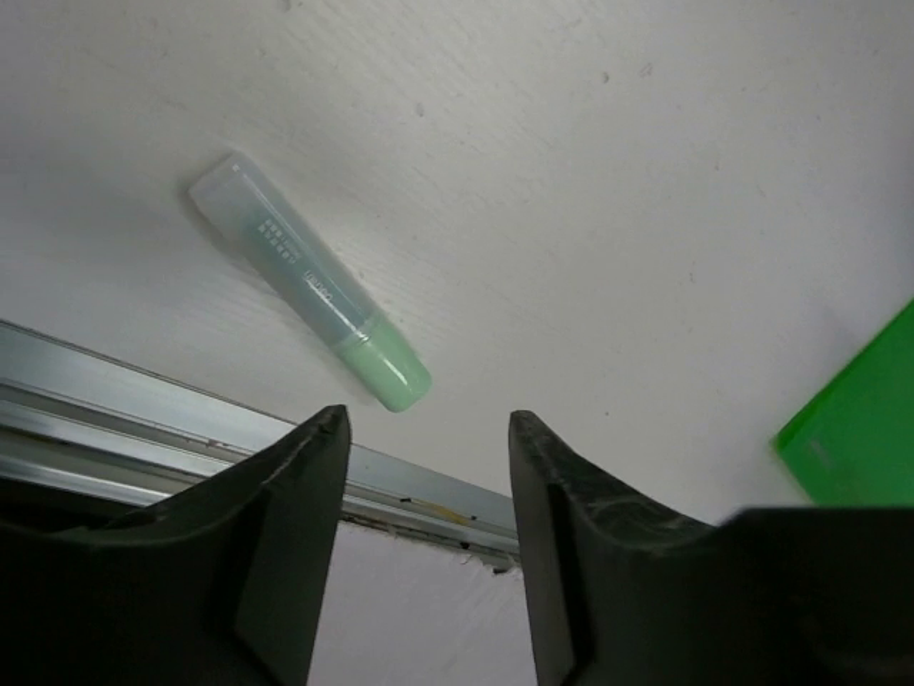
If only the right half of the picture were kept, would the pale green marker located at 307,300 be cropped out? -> yes
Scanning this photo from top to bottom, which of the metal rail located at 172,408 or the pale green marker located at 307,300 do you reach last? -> the metal rail
